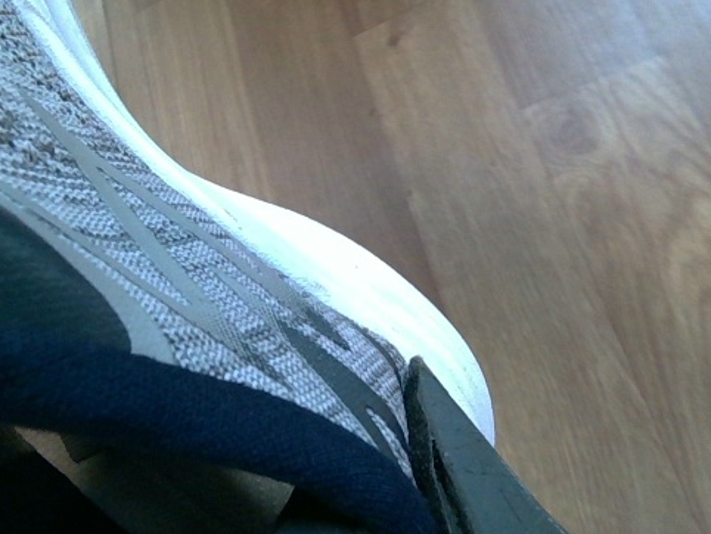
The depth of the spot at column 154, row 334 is 6.7 centimetres.
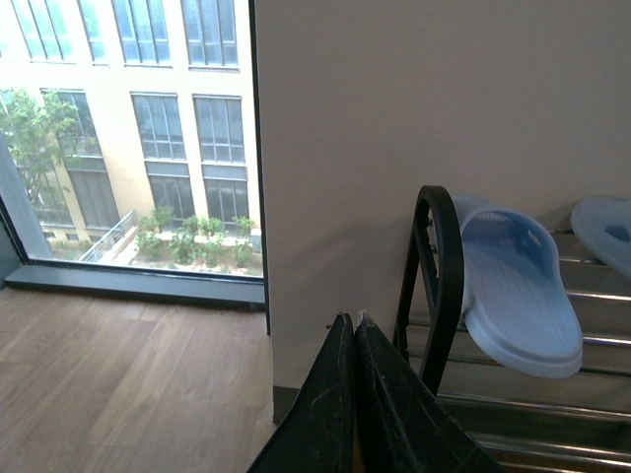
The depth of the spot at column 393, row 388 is 7.0 centimetres.
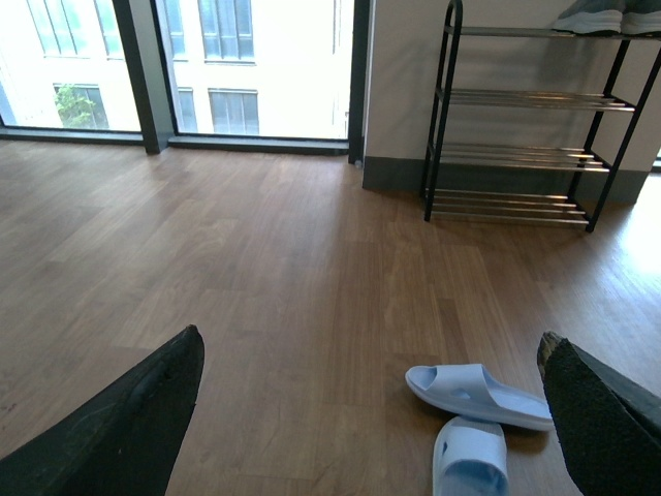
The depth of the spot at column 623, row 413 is 7.3 centimetres.
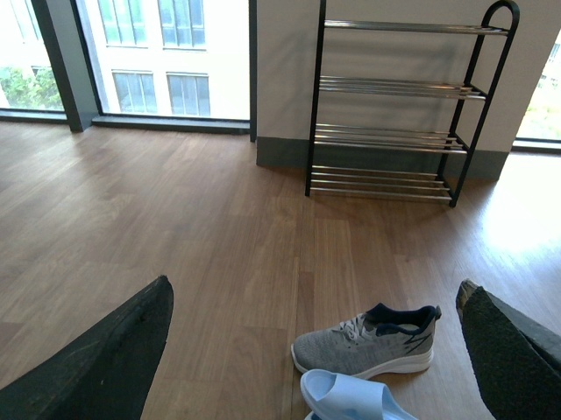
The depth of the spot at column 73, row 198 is 113.0 centimetres.
